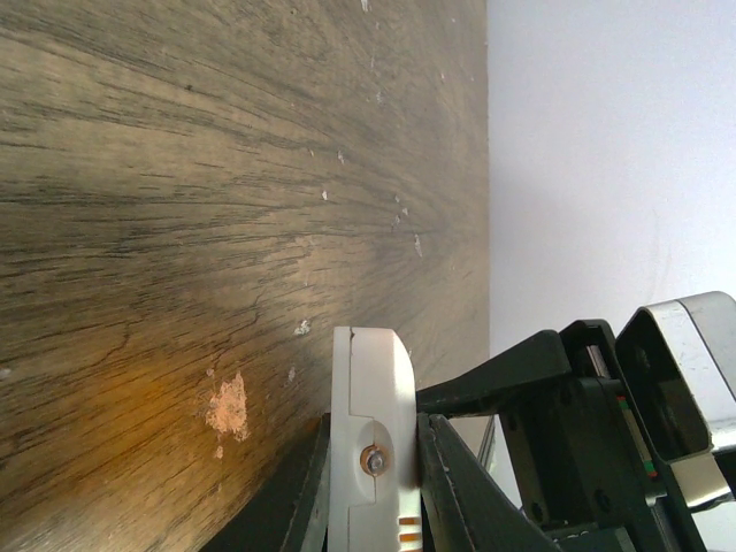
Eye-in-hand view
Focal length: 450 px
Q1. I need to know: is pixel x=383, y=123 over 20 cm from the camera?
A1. yep

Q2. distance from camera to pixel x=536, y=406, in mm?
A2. 208

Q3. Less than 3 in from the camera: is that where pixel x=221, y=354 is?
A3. nope

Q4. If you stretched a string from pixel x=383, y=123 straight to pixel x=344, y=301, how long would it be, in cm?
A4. 10.5

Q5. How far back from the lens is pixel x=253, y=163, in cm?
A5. 13.1

